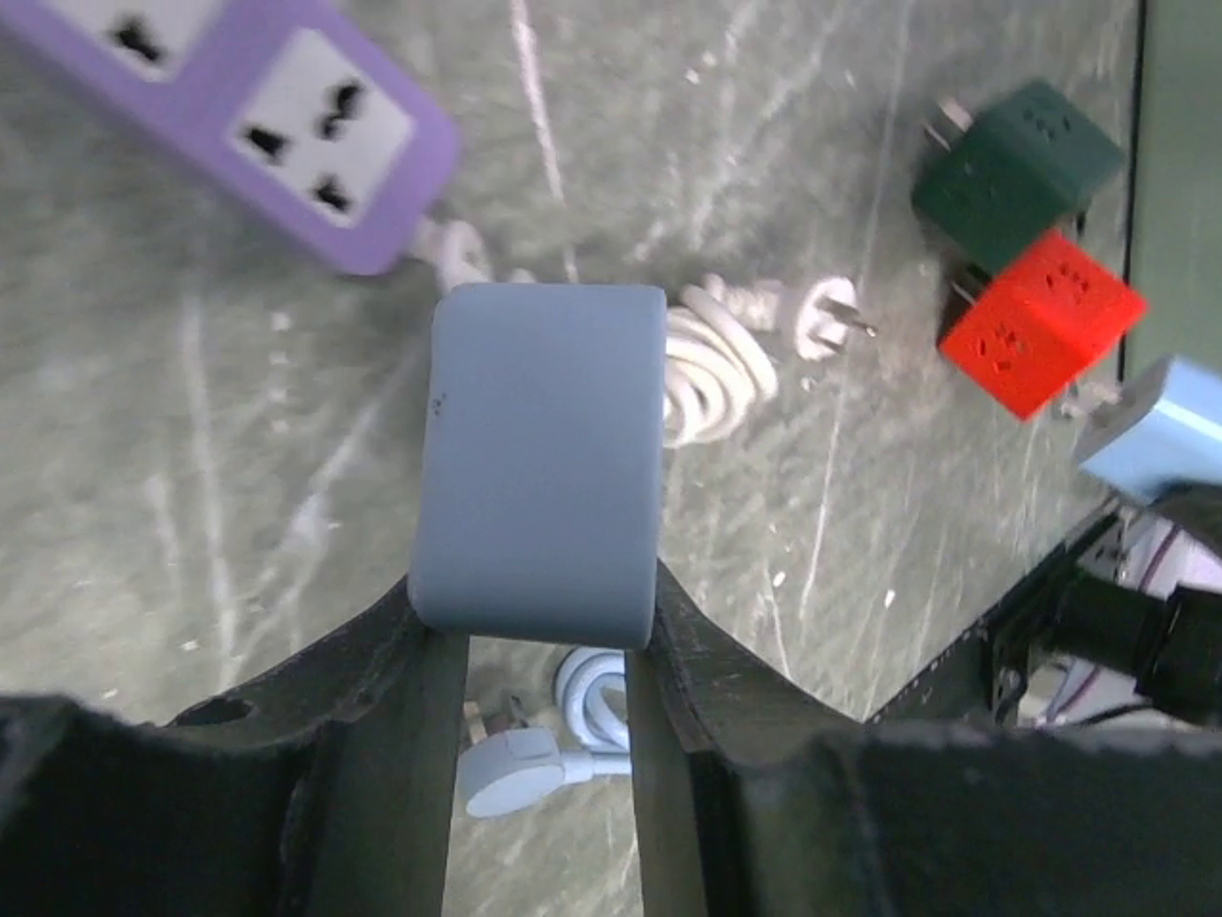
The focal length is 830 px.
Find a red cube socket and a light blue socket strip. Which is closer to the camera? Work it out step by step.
Red cube socket: pixel (1056, 310), depth ≈ 38.5 cm
Light blue socket strip: pixel (1192, 430), depth ≈ 22.9 cm
Comparison: 22.9 < 38.5
Answer: light blue socket strip
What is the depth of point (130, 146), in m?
0.199
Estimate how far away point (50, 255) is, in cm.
19.4
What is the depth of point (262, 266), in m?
0.224
